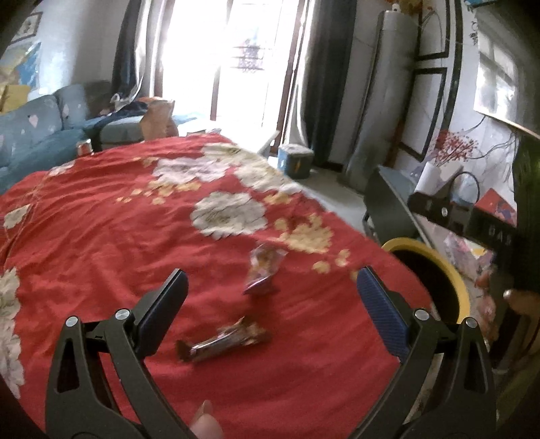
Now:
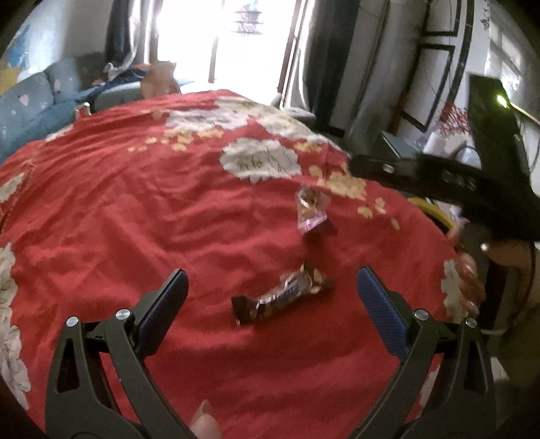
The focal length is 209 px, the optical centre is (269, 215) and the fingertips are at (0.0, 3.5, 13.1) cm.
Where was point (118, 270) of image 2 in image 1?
[99, 307]
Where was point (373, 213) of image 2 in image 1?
[331, 267]
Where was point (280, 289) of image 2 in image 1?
[217, 338]
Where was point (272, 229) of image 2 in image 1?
[223, 284]
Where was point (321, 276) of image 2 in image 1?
[256, 330]
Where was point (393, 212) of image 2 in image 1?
[356, 264]
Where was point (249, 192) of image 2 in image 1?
[210, 248]
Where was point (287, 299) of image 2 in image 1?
[220, 347]
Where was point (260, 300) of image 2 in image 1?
[197, 345]
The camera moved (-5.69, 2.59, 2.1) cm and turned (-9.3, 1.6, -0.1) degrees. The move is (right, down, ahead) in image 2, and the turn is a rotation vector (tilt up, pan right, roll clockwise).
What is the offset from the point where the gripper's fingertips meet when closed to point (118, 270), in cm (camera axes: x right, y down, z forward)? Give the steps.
Match in image 1: (99, 307)
Lens distortion: too large to triangulate
Estimated depth ≈ 12.8 cm
Right of the camera ≈ -11.9 cm
Down from the camera ≈ 4.4 cm
Offset = (right, down, depth) - fingertips = (-11.9, 4.4, 12.8) - (0.0, 3.5, 13.1) = (-11.9, 0.9, -0.3) cm
Between the fingers? no
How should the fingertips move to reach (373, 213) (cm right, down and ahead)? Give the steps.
Match in image 1: (331, 267)
Lens distortion: too large to triangulate
Estimated depth ≈ 22.9 cm
Right of the camera ≈ 12.5 cm
Down from the camera ≈ -0.2 cm
Offset = (right, down, depth) - fingertips = (12.5, -0.2, 22.9) - (0.0, 3.5, 13.1) = (12.5, -3.7, 9.8) cm
Between the fingers? no
